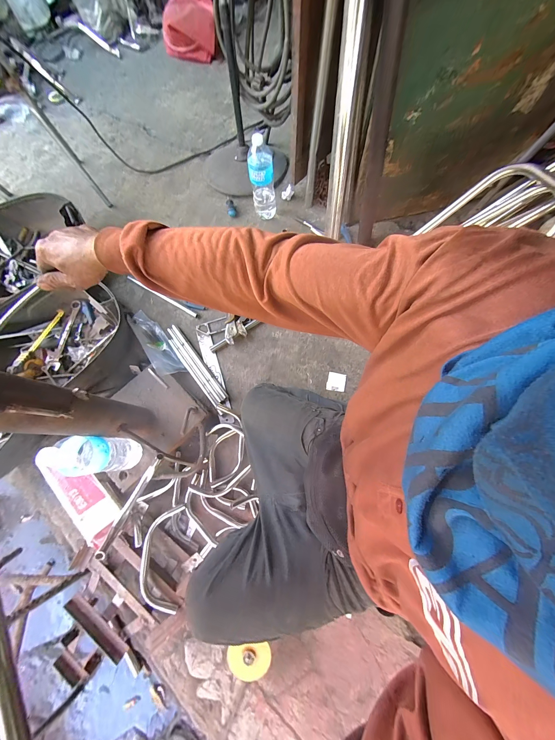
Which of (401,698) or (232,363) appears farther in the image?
(232,363)

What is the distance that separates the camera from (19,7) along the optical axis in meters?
1.161

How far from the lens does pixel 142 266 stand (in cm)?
31.7

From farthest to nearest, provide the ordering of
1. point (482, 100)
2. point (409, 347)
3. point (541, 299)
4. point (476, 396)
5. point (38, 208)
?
point (38, 208), point (482, 100), point (409, 347), point (541, 299), point (476, 396)

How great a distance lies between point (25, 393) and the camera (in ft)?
1.243

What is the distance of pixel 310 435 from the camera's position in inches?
22.26

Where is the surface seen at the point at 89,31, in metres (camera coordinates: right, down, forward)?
(-0.888, -1.595, 1.178)

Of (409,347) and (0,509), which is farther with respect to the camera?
(0,509)

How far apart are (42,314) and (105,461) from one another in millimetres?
583

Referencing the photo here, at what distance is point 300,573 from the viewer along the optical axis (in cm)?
42.5

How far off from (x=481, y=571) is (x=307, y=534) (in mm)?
386

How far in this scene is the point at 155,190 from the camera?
101.8cm

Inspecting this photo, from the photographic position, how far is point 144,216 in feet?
3.283

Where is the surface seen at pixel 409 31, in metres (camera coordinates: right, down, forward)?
(0.296, -0.759, 0.560)

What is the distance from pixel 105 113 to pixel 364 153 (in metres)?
1.228

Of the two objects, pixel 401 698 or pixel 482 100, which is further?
pixel 482 100

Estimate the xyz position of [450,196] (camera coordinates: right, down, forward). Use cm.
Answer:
(64.6, -64.9, 93.4)

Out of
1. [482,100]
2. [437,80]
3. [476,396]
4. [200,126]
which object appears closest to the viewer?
[476,396]

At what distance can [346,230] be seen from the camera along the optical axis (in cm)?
91.5

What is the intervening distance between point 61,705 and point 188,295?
1167 mm

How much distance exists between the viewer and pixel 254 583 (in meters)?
0.423

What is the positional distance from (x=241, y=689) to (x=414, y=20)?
1.575 meters

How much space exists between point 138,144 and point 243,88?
0.578 metres
